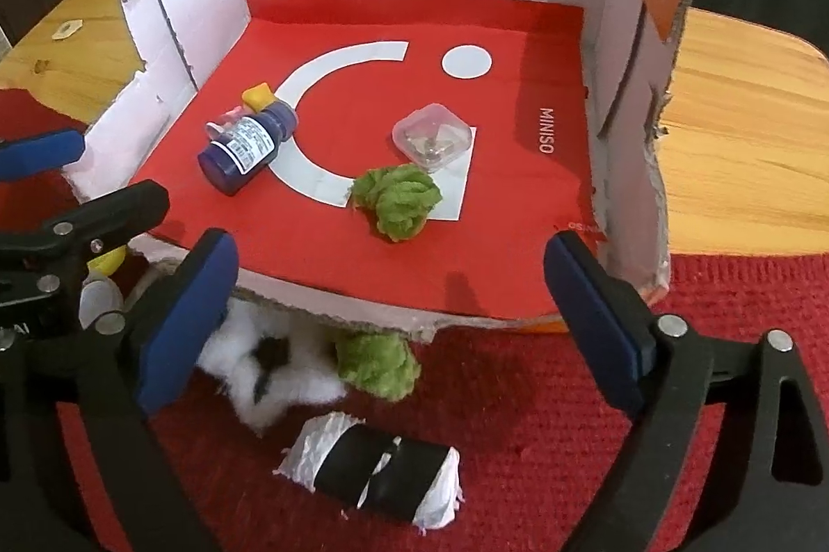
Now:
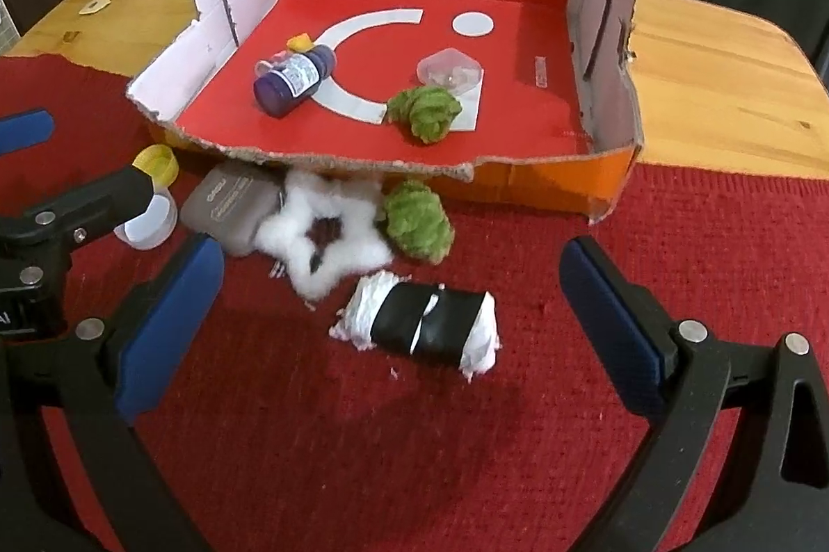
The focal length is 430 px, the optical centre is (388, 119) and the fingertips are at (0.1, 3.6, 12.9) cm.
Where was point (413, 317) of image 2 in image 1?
[362, 474]
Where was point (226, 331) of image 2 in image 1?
[173, 444]
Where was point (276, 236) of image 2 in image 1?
[216, 357]
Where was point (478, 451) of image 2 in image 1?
out of view
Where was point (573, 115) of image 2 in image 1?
[583, 193]
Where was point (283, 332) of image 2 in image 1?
[229, 458]
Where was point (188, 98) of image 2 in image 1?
[138, 160]
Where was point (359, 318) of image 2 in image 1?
[301, 469]
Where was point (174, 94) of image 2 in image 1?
[121, 158]
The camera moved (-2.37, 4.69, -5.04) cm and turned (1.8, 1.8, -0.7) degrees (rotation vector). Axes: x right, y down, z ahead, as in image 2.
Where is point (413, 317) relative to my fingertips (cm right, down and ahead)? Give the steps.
Same point in image 1: (362, 474)
Lens distortion: too large to triangulate
Depth by eye ≈ 15.4 cm
Right of the camera ≈ 1.0 cm
Down from the camera ≈ 7.7 cm
Offset = (right, down, depth) - fingertips = (1.0, 7.7, 15.4) - (0.1, 3.6, 12.9) = (0.9, 4.1, 2.5) cm
Would closing now pinch that exact spot? no
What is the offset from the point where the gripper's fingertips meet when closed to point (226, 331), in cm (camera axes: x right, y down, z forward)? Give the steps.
Same point in image 1: (173, 444)
Lens distortion: too large to triangulate
Depth by eye ≈ 17.1 cm
Right of the camera ≈ -7.5 cm
Down from the camera ≈ 9.8 cm
Offset = (right, down, depth) - fingertips = (-7.5, 9.8, 17.1) - (0.1, 3.6, 12.9) = (-7.6, 6.2, 4.2) cm
Would closing now pinch that exact spot? no
